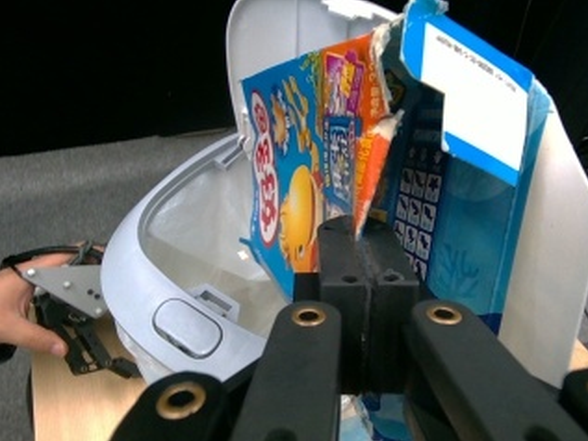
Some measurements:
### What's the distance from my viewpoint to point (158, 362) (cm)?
That's 21.2 centimetres.

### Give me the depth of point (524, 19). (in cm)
Its depth is about 129.3 centimetres.

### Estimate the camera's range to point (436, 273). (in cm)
Estimated at 11.9 centimetres.

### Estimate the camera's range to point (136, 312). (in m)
0.226 metres or so.

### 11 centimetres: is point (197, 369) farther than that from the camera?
Yes.

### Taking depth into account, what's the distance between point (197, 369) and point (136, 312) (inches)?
Estimated: 1.9 inches.

